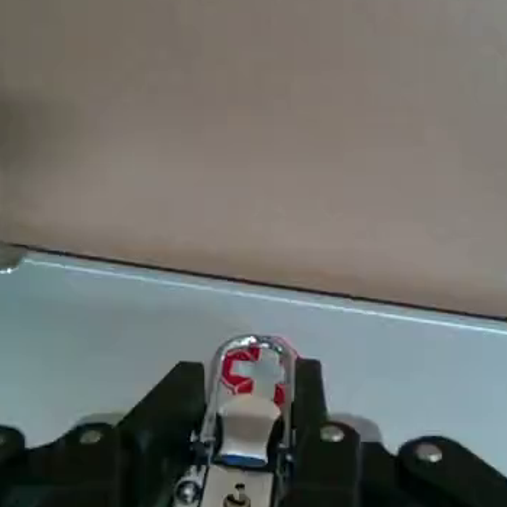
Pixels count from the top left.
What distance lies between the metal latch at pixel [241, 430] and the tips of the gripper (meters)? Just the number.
0.016

